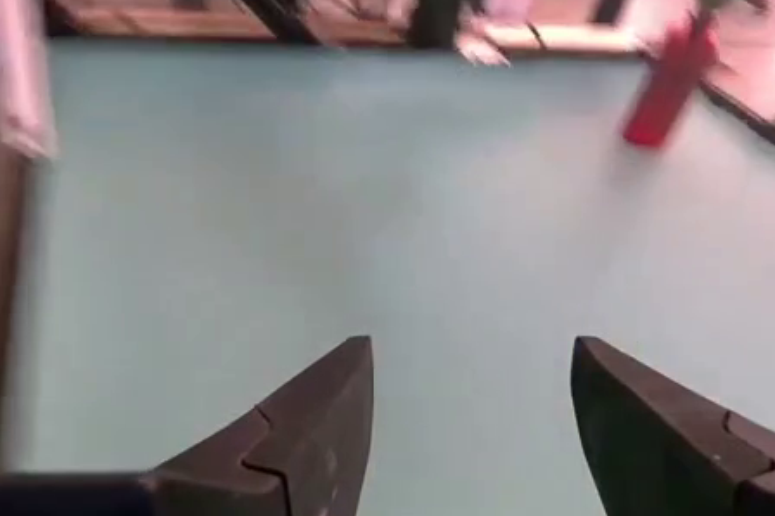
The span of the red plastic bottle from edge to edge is 1.7 inches.
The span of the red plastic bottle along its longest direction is 4.4 inches.
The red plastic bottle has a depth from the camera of 20.1 inches.
